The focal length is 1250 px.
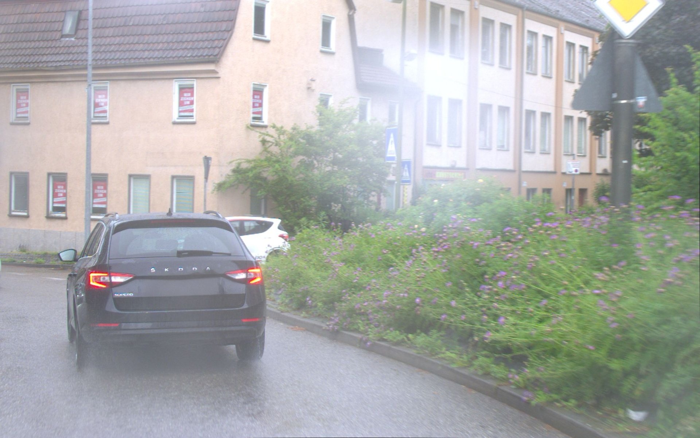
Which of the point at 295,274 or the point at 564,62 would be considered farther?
the point at 564,62

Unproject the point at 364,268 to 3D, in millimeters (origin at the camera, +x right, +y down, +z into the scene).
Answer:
(211, 690, 16161)

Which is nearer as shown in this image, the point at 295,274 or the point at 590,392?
the point at 590,392

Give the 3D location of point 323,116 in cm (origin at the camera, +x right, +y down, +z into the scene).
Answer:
(-83, -334, 4300)

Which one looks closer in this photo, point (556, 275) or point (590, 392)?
point (590, 392)

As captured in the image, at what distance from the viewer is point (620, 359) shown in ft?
26.3

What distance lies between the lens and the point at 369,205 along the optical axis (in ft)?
132

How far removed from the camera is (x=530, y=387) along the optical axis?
9.20 meters

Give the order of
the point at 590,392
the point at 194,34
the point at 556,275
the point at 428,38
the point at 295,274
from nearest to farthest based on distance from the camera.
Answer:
the point at 590,392, the point at 556,275, the point at 295,274, the point at 194,34, the point at 428,38

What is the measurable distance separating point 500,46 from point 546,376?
48.2m

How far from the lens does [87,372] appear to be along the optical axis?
10.6 meters

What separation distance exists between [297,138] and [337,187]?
3.27 m

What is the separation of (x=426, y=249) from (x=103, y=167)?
29.3 meters

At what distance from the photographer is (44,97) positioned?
1691 inches

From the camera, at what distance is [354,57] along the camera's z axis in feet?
146

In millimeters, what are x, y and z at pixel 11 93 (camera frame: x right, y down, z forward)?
(-11788, -4218, 43831)

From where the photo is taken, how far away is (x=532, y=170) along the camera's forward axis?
58.1 m

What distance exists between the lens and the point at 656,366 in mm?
7458

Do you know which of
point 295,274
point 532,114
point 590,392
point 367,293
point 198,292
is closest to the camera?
point 590,392

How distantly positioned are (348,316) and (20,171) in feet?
104

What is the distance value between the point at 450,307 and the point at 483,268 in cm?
91

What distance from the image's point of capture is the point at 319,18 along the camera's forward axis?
140 ft

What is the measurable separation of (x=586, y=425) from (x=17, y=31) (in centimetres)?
3960
